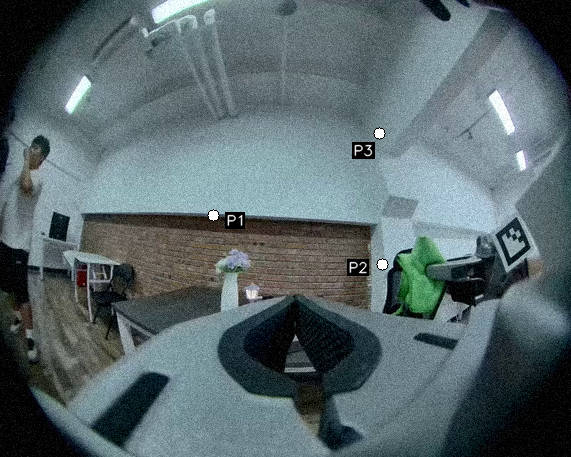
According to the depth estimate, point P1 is 44.7 inches from the camera.
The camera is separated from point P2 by 40.6 inches.
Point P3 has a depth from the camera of 45.5 inches.
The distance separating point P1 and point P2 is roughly 62.0 inches.
